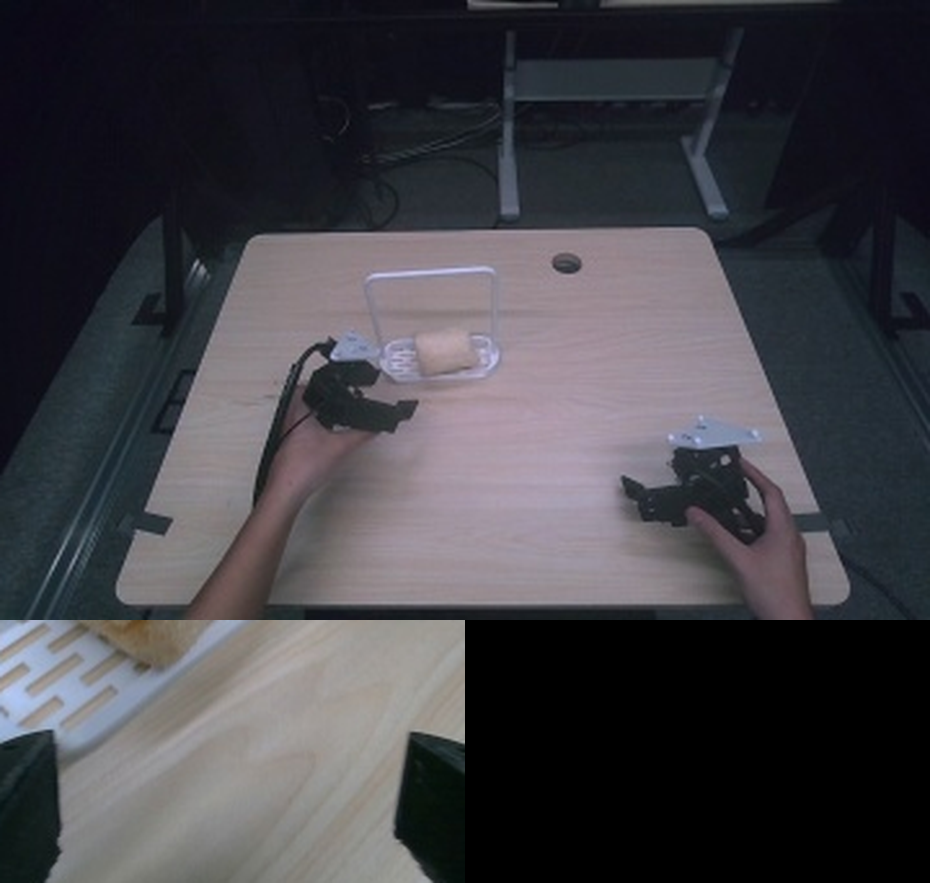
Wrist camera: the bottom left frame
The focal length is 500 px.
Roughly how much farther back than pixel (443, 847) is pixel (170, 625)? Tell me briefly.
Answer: Estimated 2.0 inches.
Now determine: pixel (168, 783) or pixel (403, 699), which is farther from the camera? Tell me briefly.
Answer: Pixel (403, 699), it's more distant.
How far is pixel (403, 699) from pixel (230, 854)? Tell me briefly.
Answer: About 3.4 inches apart.
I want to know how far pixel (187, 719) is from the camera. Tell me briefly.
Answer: It's about 6.5 inches away.
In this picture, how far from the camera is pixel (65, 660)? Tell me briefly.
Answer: 6.6 inches or so.
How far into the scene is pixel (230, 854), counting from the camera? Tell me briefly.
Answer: 5.8 inches from the camera.
